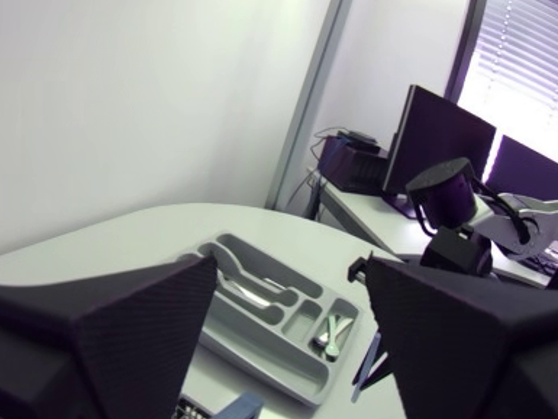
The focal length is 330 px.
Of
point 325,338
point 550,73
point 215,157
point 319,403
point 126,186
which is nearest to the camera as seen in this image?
point 319,403

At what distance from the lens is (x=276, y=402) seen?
1.411ft

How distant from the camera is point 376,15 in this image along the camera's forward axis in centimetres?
186.2

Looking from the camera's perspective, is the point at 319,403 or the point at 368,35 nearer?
the point at 319,403

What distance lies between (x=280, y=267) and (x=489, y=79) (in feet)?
6.95

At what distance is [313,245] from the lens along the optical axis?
3.037 ft

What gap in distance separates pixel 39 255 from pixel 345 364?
0.61 m

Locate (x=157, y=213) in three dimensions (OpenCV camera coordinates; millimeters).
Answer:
(-322, 16, 831)

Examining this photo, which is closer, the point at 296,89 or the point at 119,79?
the point at 119,79

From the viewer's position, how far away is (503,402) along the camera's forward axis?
0.130ft

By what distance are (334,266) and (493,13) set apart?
7.226 feet

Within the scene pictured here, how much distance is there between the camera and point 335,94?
6.015ft

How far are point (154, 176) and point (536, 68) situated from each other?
8.257ft

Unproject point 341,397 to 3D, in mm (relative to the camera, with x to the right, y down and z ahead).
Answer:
(96, 306, 461)

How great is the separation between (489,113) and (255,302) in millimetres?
2159

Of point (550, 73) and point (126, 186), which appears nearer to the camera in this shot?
point (126, 186)

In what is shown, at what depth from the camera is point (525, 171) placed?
140.4cm

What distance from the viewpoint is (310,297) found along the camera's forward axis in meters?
0.62

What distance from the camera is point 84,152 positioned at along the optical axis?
1.987 feet

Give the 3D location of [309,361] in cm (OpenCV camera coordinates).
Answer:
(4.7, 24.7, 49.0)

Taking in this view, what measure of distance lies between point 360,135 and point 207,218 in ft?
2.86

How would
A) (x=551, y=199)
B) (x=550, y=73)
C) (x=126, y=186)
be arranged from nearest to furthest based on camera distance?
1. (x=126, y=186)
2. (x=551, y=199)
3. (x=550, y=73)

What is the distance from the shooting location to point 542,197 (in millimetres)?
1381
